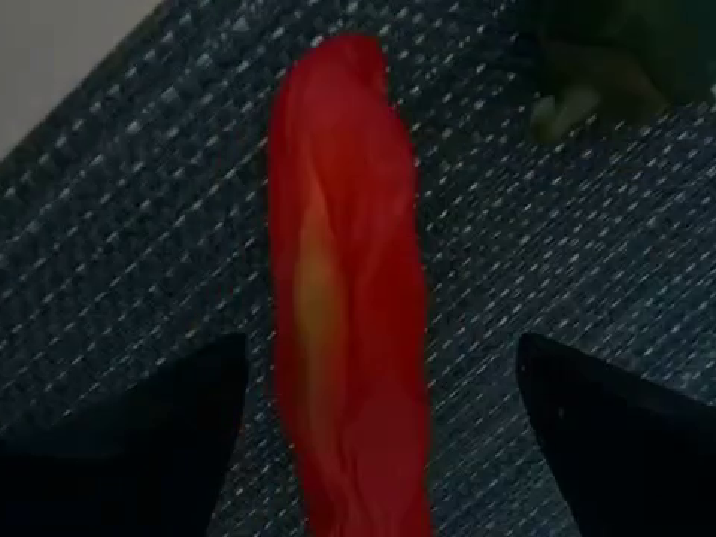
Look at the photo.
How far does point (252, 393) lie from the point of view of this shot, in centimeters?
12.6
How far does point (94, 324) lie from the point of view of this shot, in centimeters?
11.2
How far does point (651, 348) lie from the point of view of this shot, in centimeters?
15.2
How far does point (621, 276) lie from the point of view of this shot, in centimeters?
14.1
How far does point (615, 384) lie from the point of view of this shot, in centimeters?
7.9
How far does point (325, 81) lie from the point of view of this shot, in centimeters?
9.4
